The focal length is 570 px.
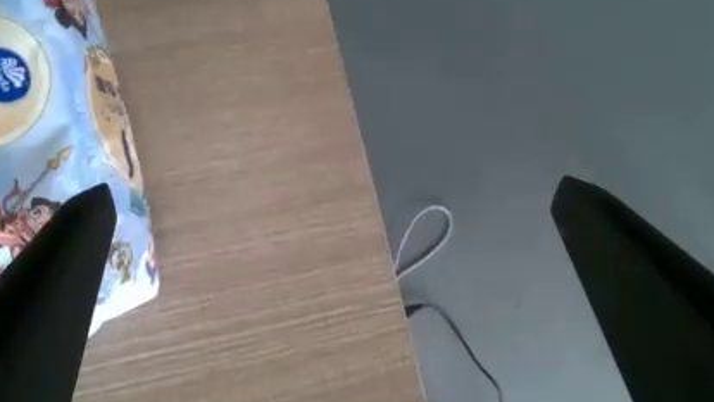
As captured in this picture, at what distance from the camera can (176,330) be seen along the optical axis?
317 millimetres

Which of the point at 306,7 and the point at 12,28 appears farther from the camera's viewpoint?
the point at 306,7

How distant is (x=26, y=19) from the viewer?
245mm

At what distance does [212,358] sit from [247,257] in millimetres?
62

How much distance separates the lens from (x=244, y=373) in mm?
320

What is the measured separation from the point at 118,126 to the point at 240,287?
12.0 cm

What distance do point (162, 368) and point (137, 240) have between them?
0.313ft

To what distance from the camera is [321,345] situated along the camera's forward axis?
1.095ft

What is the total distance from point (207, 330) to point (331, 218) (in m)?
0.102

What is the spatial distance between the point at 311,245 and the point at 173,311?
92mm

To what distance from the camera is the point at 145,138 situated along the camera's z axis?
13.30 inches

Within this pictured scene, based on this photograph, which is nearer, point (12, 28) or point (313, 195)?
point (12, 28)

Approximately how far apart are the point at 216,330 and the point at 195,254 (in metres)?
0.047

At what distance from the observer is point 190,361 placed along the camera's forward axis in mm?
315

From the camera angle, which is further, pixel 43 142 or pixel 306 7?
pixel 306 7

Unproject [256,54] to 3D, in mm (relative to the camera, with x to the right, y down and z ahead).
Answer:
(-66, -95, 366)

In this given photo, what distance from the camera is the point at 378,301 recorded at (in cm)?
34.8

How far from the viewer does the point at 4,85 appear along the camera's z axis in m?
0.230

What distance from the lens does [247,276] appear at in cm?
33.3

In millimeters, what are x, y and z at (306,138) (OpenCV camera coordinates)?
(-33, -39, 361)

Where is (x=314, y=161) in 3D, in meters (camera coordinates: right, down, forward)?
(-0.028, -0.025, 0.359)
